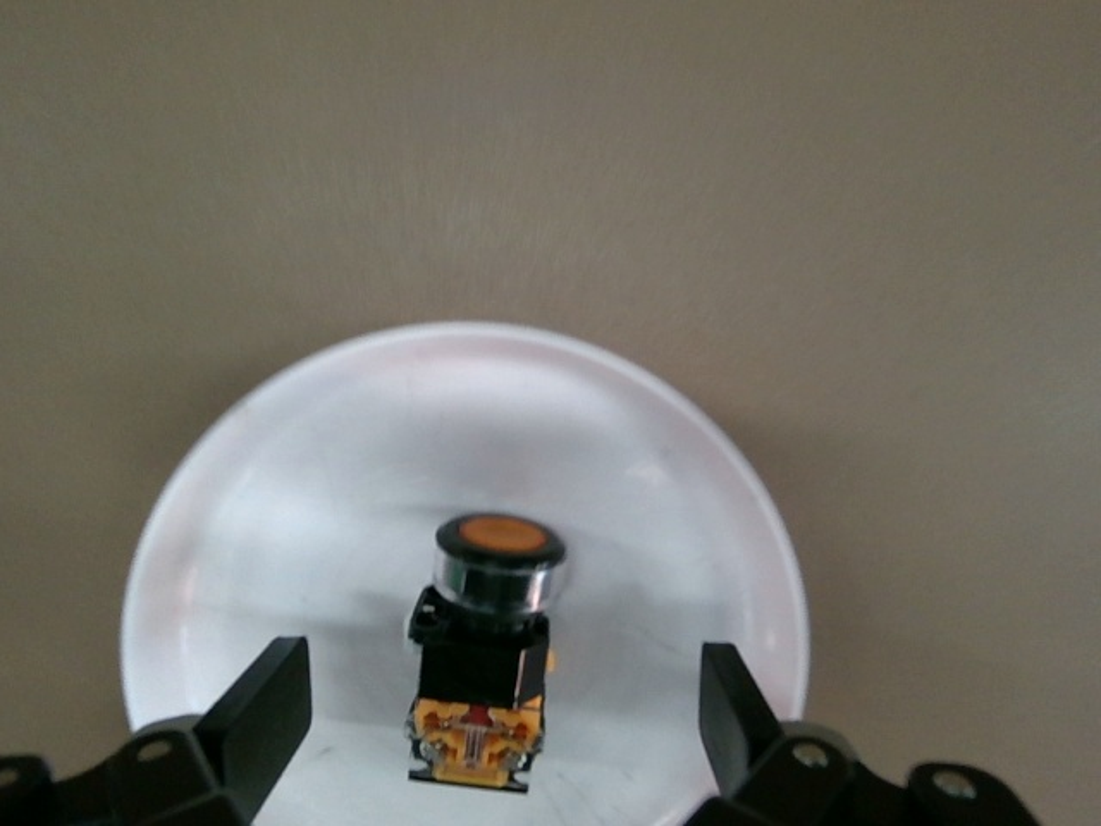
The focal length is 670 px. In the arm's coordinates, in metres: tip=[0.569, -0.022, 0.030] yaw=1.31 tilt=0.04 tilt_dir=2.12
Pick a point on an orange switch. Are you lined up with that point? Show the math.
Orange switch: at (485, 668)
Where the gripper would land: (511, 643)
Gap right in the image ~ -0.007 m
Gap up in the image ~ -0.007 m
Image right, in the arm's axes = (cos(yaw), sin(yaw)) = (cos(1.31), sin(1.31)) = (0.258, 0.966)
Image up, in the arm's axes = (-sin(yaw), cos(yaw)) = (-0.966, 0.258)
Move = gap right * image right + gap up * image up = -0.007 * (0.258, 0.966) + (-0.007) * (-0.966, 0.258) = (0.005, -0.009) m
Target = tip + move = (0.569, -0.022) + (0.005, -0.009) = (0.574, -0.031) m
Distance to move = sqrt(0.005**2 + (-0.009)**2) = 0.010 m
Lined up (within 0.02 m)? 0.010 < 0.02, so yes
